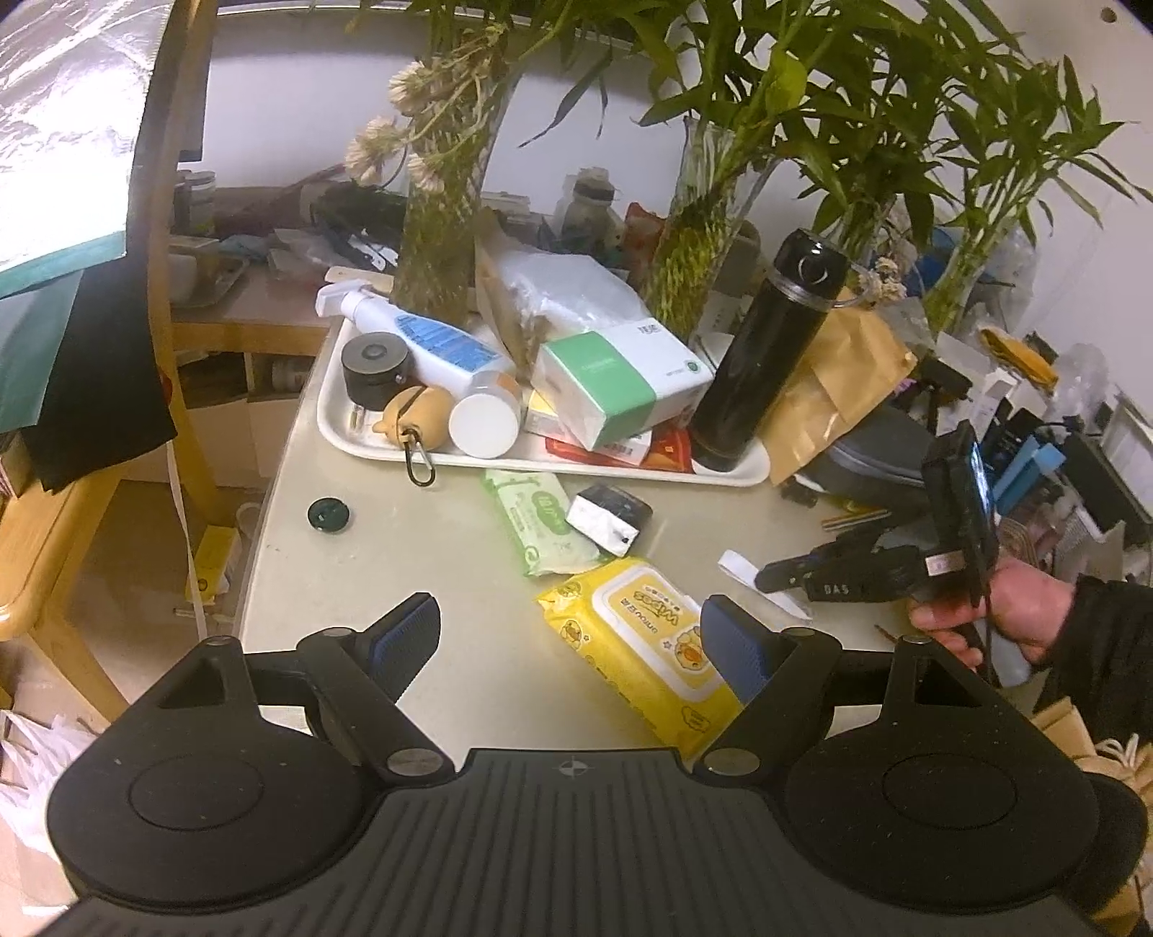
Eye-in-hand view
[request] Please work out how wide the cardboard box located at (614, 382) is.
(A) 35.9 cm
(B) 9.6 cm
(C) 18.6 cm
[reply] B
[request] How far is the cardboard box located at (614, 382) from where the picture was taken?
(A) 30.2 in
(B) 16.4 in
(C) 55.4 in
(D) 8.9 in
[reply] B
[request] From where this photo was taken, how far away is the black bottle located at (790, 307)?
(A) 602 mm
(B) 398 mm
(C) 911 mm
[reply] B
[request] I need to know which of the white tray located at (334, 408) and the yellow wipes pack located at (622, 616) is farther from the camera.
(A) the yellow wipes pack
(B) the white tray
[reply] B
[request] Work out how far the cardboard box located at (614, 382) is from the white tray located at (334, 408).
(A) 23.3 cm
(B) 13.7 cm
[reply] A
